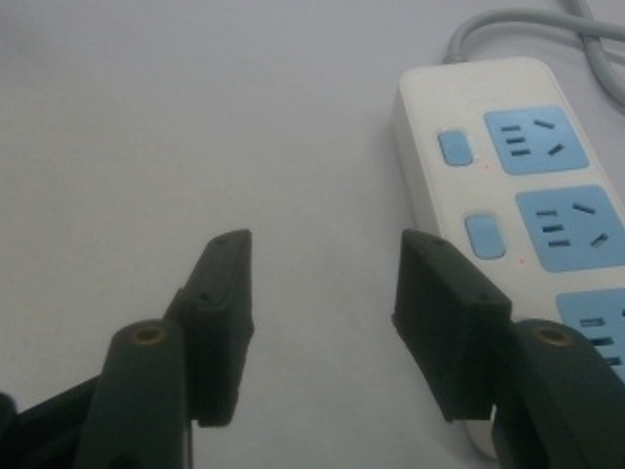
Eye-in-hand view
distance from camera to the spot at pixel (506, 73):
200 mm.
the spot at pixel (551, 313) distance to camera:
147 mm.
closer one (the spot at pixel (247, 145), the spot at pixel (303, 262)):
The spot at pixel (303, 262).
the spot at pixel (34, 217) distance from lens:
202 mm.
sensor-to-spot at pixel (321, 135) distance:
222 mm.
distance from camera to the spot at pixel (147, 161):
217 mm.
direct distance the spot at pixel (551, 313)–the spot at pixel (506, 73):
114 mm.
